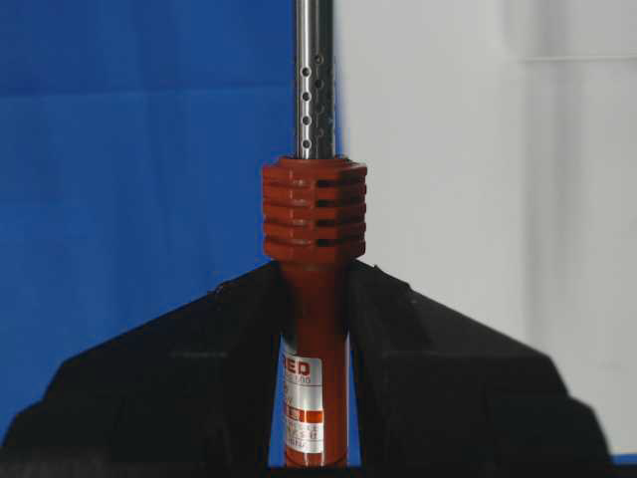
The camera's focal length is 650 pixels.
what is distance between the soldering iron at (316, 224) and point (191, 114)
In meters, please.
0.197 m
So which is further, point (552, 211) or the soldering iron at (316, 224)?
point (552, 211)
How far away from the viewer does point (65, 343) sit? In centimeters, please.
34.9 cm
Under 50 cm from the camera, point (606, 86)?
yes
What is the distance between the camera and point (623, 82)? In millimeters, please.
304 mm
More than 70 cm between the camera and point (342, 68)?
no
